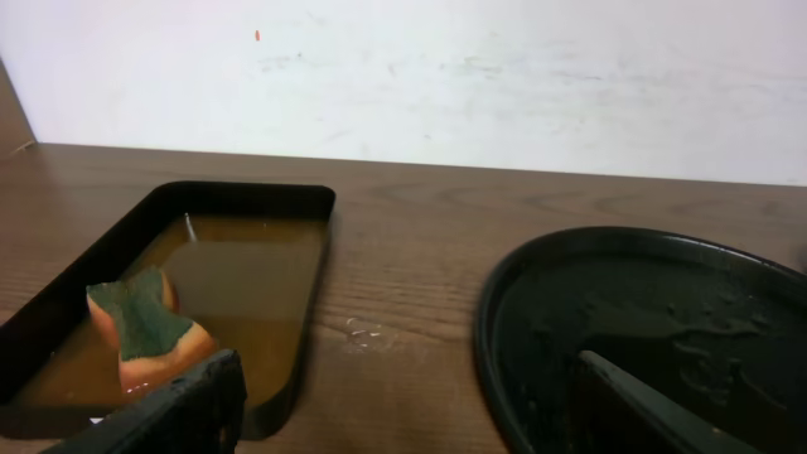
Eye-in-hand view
> How far does the small rectangular black tray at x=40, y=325 sit to either side of the jaws?
A: right by 25.0 centimeters
B: left by 25.0 centimeters
B
> How much more forward travel do the fingers need to be level with the small rectangular black tray?
A: 6.9 centimeters
B: 14.8 centimeters
C: 1.5 centimeters
D: 3.2 centimeters
B
